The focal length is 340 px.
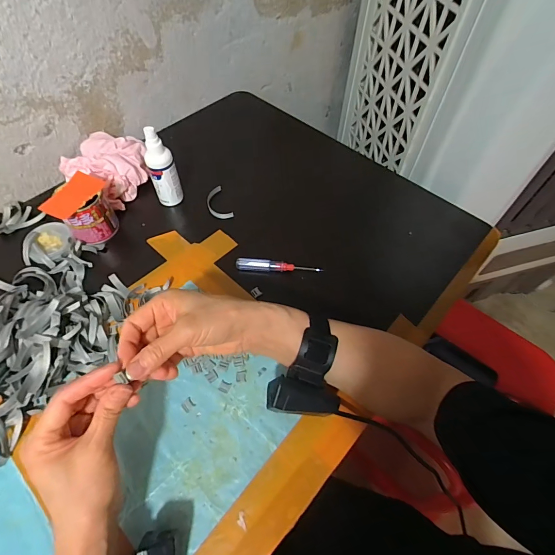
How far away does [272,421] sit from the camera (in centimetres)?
38.5

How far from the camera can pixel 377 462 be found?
2.691 ft

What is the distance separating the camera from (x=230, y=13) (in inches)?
24.83

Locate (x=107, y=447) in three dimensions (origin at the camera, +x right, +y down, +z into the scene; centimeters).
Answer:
(-13.6, 13.5, 27.8)

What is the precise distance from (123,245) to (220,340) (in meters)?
0.332

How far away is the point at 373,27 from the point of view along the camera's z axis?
741 millimetres

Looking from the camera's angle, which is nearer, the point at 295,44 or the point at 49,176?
the point at 49,176

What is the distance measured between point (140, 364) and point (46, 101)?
1.473 feet

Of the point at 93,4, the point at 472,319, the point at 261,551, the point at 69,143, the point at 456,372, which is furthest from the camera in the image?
the point at 472,319

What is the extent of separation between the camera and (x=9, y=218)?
53.1cm

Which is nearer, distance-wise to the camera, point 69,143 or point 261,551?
point 261,551

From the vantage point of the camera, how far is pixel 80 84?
1.691 ft

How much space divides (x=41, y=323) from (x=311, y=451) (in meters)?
0.337

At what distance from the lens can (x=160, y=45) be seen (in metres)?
0.568

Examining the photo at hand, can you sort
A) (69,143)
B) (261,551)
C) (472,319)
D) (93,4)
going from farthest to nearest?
(472,319) → (69,143) → (93,4) → (261,551)

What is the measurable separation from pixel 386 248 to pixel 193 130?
0.455m

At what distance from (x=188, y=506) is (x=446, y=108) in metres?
0.699

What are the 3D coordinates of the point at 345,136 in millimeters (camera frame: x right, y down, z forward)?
(200, -418, 1000)

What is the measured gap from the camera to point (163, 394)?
397mm

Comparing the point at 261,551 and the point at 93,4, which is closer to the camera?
the point at 261,551

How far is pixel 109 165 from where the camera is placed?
0.524 meters

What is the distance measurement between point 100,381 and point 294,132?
0.616 m

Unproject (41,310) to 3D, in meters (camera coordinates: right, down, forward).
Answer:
(-0.282, 0.039, 0.410)
